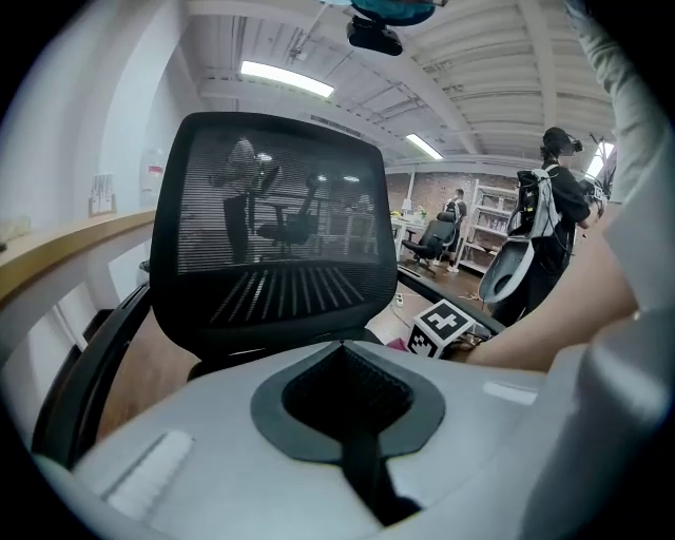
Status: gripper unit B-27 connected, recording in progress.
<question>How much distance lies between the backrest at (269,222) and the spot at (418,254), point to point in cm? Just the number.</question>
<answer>250.6</answer>
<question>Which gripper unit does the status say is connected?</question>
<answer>Unit B-27</answer>
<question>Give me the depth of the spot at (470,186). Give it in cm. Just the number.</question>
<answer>309.7</answer>
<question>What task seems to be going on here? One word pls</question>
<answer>Unclear</answer>
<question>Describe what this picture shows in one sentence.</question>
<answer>A fisheye view of a bright office or lab with a black mesh chair up close, an arm and a black-and-white marker cube to the right, and people wearing backpacks in the background.</answer>
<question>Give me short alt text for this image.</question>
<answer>Mesh office chair in a workspace, fisheye view</answer>
